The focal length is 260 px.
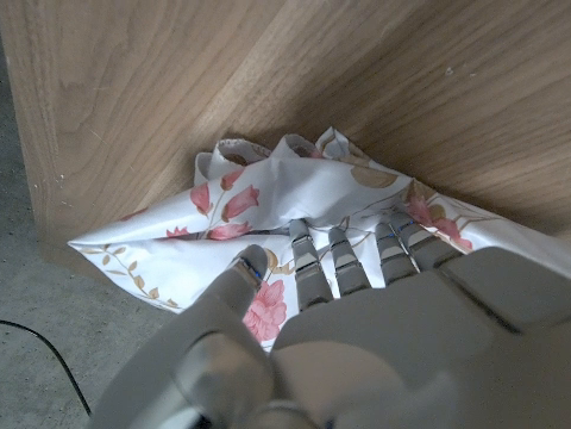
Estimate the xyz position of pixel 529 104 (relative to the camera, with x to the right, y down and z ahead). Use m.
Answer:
(0.123, -0.051, 0.121)

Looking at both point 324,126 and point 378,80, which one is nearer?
point 378,80

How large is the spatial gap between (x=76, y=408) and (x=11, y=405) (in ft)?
0.481

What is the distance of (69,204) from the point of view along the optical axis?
16.43 inches

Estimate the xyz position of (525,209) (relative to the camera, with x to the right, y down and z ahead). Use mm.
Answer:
(169, -3, 168)

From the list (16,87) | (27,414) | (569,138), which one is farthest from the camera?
(27,414)

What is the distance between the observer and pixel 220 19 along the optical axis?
142 millimetres

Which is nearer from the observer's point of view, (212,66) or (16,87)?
(212,66)

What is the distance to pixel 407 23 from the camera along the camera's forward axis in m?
0.115

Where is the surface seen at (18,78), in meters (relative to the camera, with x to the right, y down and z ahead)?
(-0.199, -0.094, 0.229)

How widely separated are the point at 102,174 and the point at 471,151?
1.157 ft

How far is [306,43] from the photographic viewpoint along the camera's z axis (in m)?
0.137

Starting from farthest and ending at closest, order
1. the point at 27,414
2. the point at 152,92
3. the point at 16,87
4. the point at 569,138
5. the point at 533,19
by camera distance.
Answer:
the point at 27,414 > the point at 16,87 > the point at 152,92 > the point at 569,138 > the point at 533,19

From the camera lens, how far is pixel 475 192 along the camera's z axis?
6.72 inches

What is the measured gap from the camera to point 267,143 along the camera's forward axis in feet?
0.655

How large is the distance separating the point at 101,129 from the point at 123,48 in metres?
0.099

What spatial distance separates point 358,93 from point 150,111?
156 mm

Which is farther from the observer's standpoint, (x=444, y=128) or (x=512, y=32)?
(x=444, y=128)

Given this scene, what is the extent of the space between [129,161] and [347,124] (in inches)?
8.72

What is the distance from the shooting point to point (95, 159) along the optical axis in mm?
294

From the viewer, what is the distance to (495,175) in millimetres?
157

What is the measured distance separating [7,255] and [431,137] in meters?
1.155

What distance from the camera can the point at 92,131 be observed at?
258 millimetres
